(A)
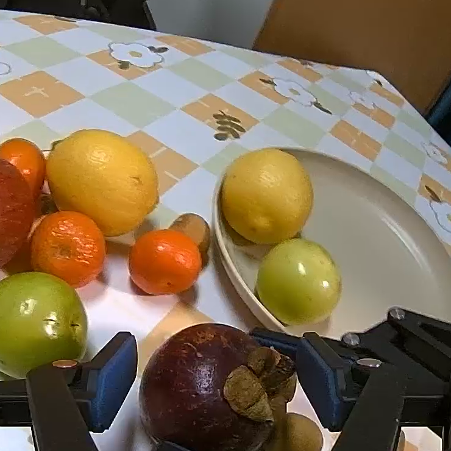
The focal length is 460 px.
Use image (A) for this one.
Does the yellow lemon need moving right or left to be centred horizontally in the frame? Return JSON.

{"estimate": "right"}

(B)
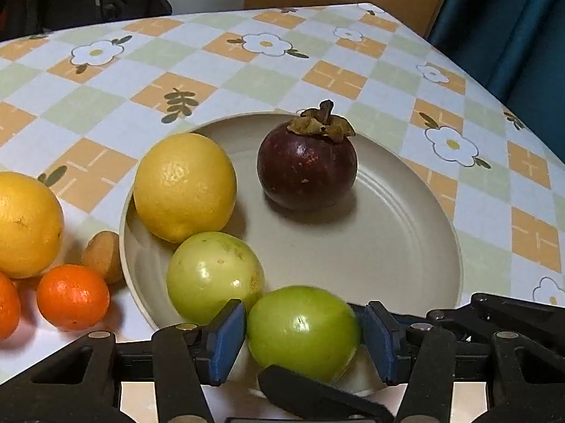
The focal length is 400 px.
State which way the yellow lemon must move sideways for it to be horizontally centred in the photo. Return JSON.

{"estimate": "right"}

